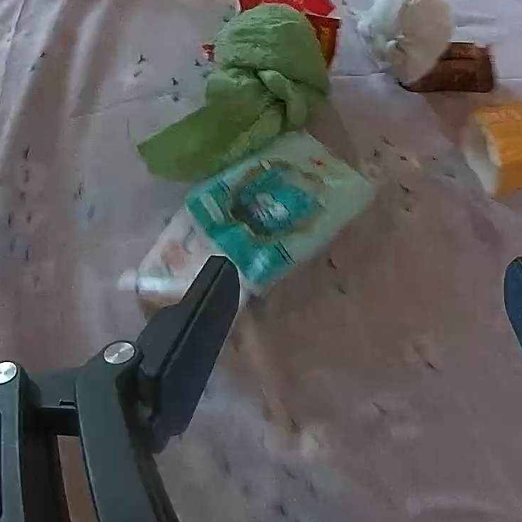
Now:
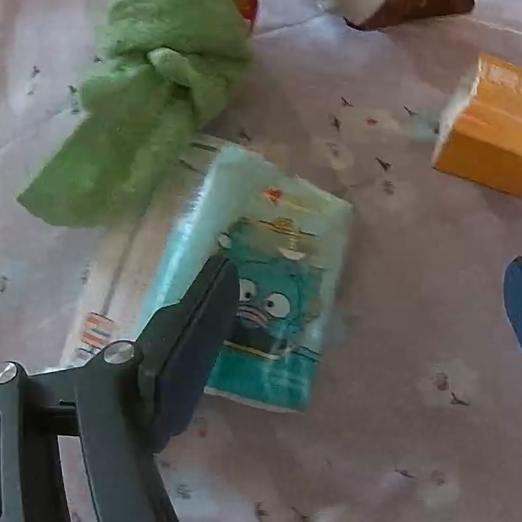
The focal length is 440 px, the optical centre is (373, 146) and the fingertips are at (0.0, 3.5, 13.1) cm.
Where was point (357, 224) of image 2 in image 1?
[380, 225]
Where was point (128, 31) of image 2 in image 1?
[246, 52]
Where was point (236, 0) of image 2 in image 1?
[321, 47]
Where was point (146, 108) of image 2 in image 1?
[251, 108]
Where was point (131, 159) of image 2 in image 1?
[233, 139]
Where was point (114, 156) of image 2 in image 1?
[219, 134]
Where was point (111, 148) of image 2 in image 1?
[218, 129]
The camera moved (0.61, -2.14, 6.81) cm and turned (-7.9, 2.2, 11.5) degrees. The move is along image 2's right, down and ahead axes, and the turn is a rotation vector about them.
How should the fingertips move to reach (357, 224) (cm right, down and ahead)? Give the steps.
In image 1: (380, 225)
Lens distortion: small
Without the rotation = (380, 225) rotated by (7.9, -2.2, -11.5) degrees = (373, 163)
Shift in y = 163 − 224 = -61 px
Pixels from centre = 163 − 146 = 17 px
Depth = (focal length × move down − pixels from centre × move ahead) ÷ shift = (440 × (-2.14) − 17 × 6.81) ÷ (-61) = (-941.6 − 115.77) ÷ (-61) = -1057.37 ÷ (-61) = 17.3 cm
Right of the camera = (x − centre x) × depth ÷ focal length = (357 − 373) × 17.3 ÷ 440 = -0.6 cm
Down from the camera = (y − centre y) × depth ÷ focal length = (224 − 146) × 17.3 ÷ 440 = 3.1 cm
Offset = (right, down, depth) − fingertips = (-0.6, 3.1, 17.3) − (0.0, 3.5, 13.1) = (-0.6, -0.4, 4.2) cm
Between the fingers? no
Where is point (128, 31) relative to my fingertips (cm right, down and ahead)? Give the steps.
In image 1: (246, 52)
Lens distortion: too large to triangulate
Depth by eye ≈ 14.1 cm
Right of the camera ≈ -9.1 cm
Down from the camera ≈ -4.2 cm
Offset = (right, down, depth) − fingertips = (-9.1, -4.2, 14.1) − (0.0, 3.5, 13.1) = (-9.1, -7.7, 1.0) cm
Between the fingers? no
